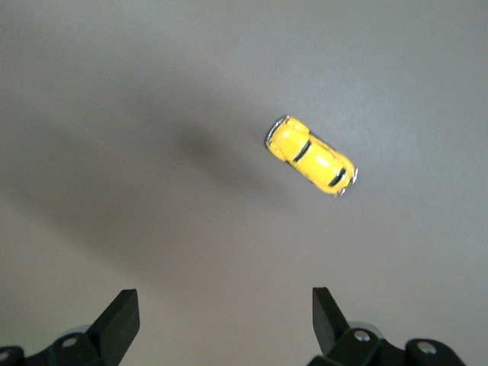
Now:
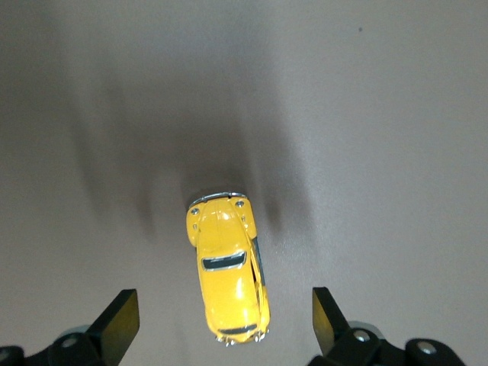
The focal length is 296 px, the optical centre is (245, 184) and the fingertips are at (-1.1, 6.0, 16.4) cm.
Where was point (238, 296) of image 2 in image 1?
[323, 164]
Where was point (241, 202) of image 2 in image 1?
[287, 120]
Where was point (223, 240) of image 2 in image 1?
[294, 144]
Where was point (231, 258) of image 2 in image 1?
[304, 148]
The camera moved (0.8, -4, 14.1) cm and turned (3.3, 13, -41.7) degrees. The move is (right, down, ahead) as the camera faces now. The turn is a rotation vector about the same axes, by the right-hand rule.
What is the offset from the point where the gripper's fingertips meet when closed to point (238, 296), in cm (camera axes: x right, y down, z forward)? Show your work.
In image 1: (323, 164)
Lens distortion: small
Corrected for the turn = (323, 164) rotated by (-3.3, -13, 41.7) degrees = (248, 212)
Disparity in y = 212 - 296 = -84 px
Pixels from centre = 212 - 184 = 28 px
Depth = (focal length · move down - pixels from centre · move ahead) / disparity = (296 · (-4) - 28 · 14.1) / (-84) = (-1184 - 394.8) / (-84) = -1578.8 / (-84) = 18.8 cm
Right of the camera = (x - centre x) · depth / focal length = (238 - 245) · 18.8 / 296 = -0.4 cm
Down from the camera = (y - centre y) · depth / focal length = (296 - 184) · 18.8 / 296 = 7.1 cm
Offset = (right, down, depth) - fingertips = (-0.4, 7.1, 18.8) - (-1.1, 6.0, 16.4) = (0.7, 1.1, 2.4) cm
Between the fingers? no
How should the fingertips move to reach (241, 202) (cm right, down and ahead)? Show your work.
In image 1: (287, 120)
Lens distortion: small
Corrected for the turn = (287, 120) rotated by (-3.3, -13, 41.7) degrees = (250, 157)
Disparity in y = 157 - 202 = -45 px
Pixels from centre = 157 - 184 = -27 px
Depth = (focal length · move down - pixels from centre · move ahead) / disparity = (296 · (-4) - (-27) · 14.1) / (-45) = (-1184 - (-380.7)) / (-45) = -803.3 / (-45) = 17.9 cm
Right of the camera = (x - centre x) · depth / focal length = (241 - 245) · 17.9 / 296 = -0.2 cm
Down from the camera = (y - centre y) · depth / focal length = (202 - 184) · 17.9 / 296 = 1.1 cm
Offset = (right, down, depth) - fingertips = (-0.2, 1.1, 17.9) - (-1.1, 6.0, 16.4) = (0.9, -4.9, 1.5) cm
Between the fingers? no
